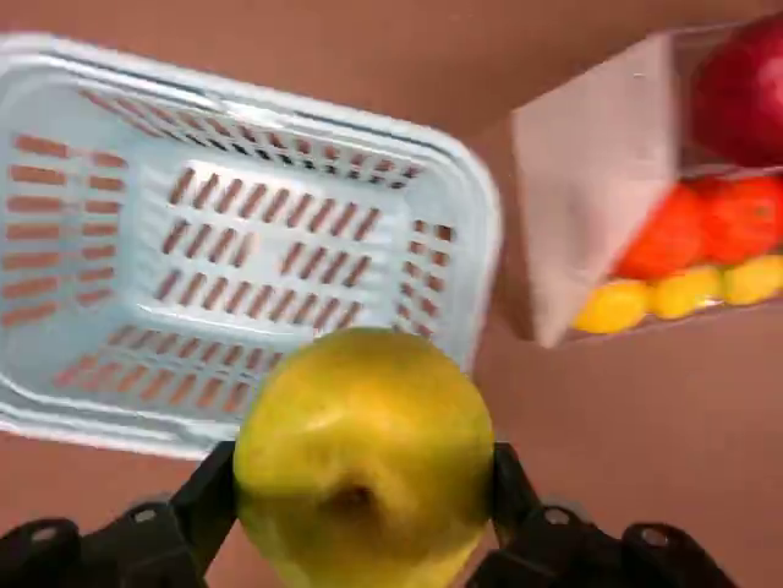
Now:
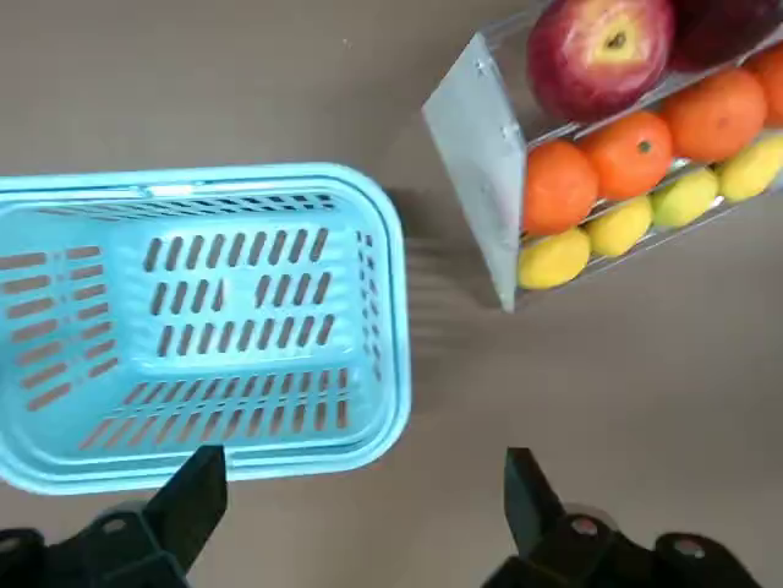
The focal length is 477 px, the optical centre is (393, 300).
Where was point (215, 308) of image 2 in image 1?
[235, 263]
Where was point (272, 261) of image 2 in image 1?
[311, 229]
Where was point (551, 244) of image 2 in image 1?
[614, 289]
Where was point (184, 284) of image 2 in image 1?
[207, 228]
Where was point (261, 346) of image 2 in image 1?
[273, 317]
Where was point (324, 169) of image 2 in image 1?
[439, 139]
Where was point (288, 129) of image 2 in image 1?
[368, 92]
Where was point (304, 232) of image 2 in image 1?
[354, 206]
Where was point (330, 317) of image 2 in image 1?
[356, 306]
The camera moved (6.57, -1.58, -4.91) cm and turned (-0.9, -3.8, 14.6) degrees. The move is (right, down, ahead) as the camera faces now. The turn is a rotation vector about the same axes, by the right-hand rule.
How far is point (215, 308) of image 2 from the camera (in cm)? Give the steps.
Same point in image 1: (235, 263)
Lens distortion: small
Without the rotation = (235, 263) rotated by (0.9, 3.8, -14.6) degrees = (264, 293)
Parallax in x = 264 − 215 = 49 px
Pixels from centre = 264 − 393 = -129 px
Depth = (focal length × move right − pixels from centre × move ahead) / parallax = (477 × 6.57 − (-129) × (-4.91)) / 49 = (3133.89 − 633.39) / 49 = 2500.5 / 49 = 51.0 cm
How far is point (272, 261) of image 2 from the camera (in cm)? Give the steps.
Same point in image 1: (311, 229)
Lens distortion: small
Without the rotation = (311, 229) rotated by (0.9, 3.8, -14.6) degrees = (327, 241)
Parallax in x = 327 − 272 = 55 px
Pixels from centre = 327 − 393 = -66 px
Depth = (focal length × move right − pixels from centre × move ahead) / parallax = (477 × 6.57 − (-66) × (-4.91)) / 55 = (3133.89 − 324.06) / 55 = 2809.83 / 55 = 51.1 cm
